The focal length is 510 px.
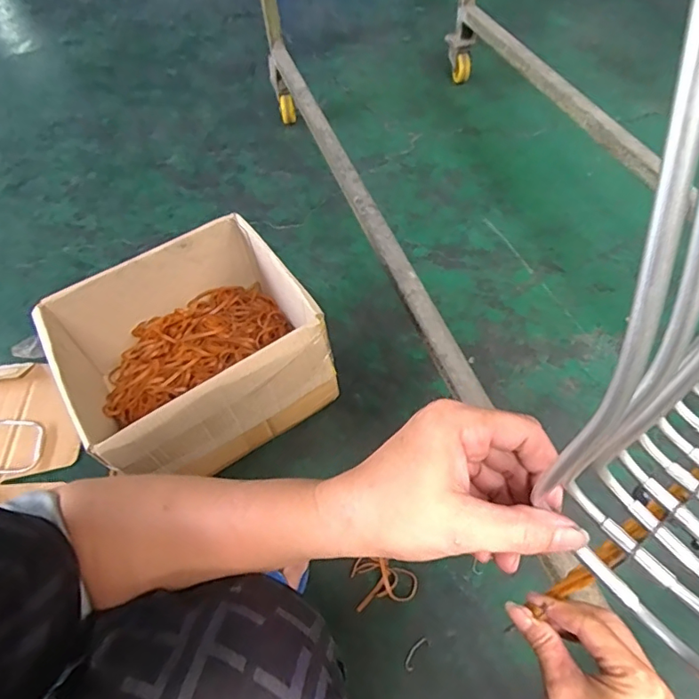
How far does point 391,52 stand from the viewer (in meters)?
1.512

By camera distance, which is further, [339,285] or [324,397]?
[339,285]

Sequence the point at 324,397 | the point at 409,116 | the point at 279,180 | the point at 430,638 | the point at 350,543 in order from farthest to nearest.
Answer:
1. the point at 409,116
2. the point at 279,180
3. the point at 324,397
4. the point at 430,638
5. the point at 350,543

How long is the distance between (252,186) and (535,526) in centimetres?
107.3

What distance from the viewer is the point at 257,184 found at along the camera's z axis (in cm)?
114.9

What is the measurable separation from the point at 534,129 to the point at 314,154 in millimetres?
542

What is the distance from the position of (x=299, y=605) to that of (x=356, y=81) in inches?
55.90

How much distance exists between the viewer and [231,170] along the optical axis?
1.183 metres

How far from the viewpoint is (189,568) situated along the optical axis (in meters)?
0.276

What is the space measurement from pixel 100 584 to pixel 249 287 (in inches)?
24.83

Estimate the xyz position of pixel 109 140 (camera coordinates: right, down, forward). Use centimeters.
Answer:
(-61.2, -53.5, 129.0)

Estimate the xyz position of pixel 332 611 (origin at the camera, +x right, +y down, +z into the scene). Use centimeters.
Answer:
(-2.2, 32.8, 63.3)

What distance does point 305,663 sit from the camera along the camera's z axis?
0.237m

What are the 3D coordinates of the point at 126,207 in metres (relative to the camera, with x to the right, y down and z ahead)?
(-0.492, -0.313, 1.116)

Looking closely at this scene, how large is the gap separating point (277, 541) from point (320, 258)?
2.559 ft

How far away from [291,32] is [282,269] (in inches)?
50.57

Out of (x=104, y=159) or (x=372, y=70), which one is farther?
(x=372, y=70)

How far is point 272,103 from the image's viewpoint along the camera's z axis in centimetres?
133.9

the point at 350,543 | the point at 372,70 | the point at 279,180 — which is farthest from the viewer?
the point at 372,70

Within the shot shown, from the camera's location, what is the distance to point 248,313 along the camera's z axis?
2.733 feet

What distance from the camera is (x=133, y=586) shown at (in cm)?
28.5

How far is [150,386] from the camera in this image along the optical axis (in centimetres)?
70.4

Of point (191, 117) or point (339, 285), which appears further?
point (191, 117)
